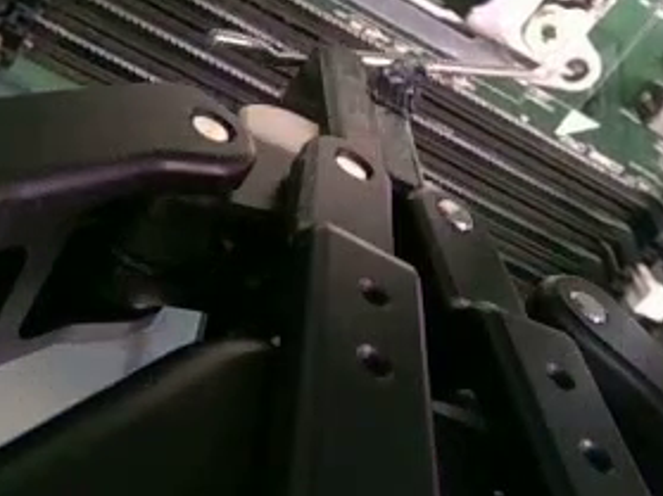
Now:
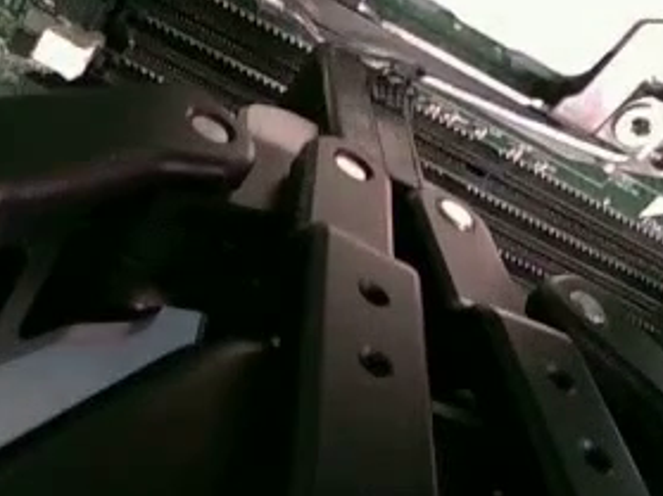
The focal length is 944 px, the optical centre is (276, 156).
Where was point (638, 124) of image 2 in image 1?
[545, 32]
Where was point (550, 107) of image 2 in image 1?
[462, 18]
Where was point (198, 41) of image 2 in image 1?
out of view
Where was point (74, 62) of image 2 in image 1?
out of view
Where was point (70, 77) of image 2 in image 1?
out of view
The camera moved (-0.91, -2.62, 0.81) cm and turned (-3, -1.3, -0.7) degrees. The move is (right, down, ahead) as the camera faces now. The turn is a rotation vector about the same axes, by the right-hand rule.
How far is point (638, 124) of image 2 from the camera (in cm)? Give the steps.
Same point in image 1: (545, 32)
Lens distortion: small
With the camera's turn undone = (545, 32) rotated by (3, 1.3, 0.7) degrees = (572, -16)
Disparity in y = -16 - 124 = -140 px
Pixels from centre = -16 - 156 = -172 px
Depth = (focal length · move down - pixels from centre · move ahead) / disparity = (944 · (-2.62) - (-172) · 0.81) / (-140) = (-2473.28 - (-139.32)) / (-140) = -2333.96 / (-140) = 16.7 cm
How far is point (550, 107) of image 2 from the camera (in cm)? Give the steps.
Same point in image 1: (462, 18)
Lens distortion: small
With the camera's turn undone = (462, 18) rotated by (3, 1.3, 0.7) degrees = (488, -31)
Disparity in y = -31 - 107 = -138 px
Pixels from centre = -31 - 156 = -187 px
Depth = (focal length · move down - pixels from centre · move ahead) / disparity = (944 · (-2.62) - (-187) · 0.81) / (-138) = (-2473.28 - (-151.47)) / (-138) = -2321.81 / (-138) = 16.8 cm
